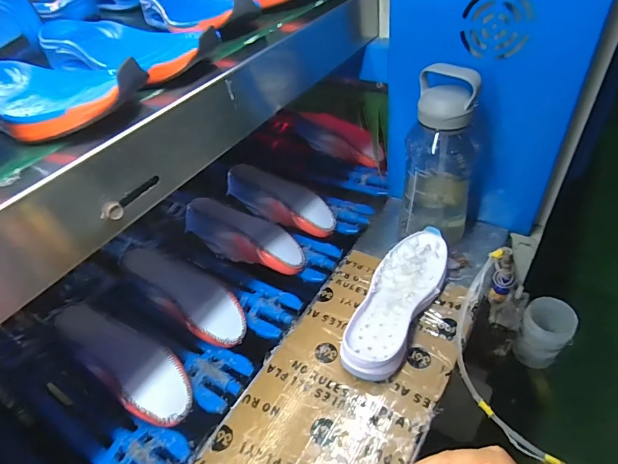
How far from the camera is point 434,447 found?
1.147m

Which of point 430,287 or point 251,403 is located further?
point 430,287

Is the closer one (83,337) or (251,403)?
(251,403)

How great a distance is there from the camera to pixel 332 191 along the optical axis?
1.051m

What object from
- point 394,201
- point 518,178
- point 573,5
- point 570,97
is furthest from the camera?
point 394,201

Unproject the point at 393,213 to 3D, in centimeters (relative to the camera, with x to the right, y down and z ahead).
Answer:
(17.2, -3.8, 79.5)

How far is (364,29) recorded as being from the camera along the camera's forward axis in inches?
27.11

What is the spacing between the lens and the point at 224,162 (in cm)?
109.6

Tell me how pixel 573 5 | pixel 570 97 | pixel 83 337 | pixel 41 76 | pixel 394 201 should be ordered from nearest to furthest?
1. pixel 41 76
2. pixel 573 5
3. pixel 570 97
4. pixel 83 337
5. pixel 394 201

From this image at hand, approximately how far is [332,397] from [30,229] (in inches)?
22.32

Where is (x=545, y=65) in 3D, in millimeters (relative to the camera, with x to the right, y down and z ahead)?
(327, -230, 541)

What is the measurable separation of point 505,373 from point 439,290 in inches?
31.97

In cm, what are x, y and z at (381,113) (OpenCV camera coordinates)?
(14.5, -23.8, 78.5)

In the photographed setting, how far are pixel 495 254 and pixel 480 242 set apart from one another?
217 millimetres

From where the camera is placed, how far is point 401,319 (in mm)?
589

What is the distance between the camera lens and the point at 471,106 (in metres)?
0.549

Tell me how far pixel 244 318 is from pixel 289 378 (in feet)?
0.513

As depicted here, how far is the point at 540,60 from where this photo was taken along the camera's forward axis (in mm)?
541

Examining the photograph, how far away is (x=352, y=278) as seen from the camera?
688 mm

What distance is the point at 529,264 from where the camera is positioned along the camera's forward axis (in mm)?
767

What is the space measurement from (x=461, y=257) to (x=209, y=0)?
0.598 metres

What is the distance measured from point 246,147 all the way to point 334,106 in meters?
0.341

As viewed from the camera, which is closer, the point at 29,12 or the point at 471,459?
the point at 471,459
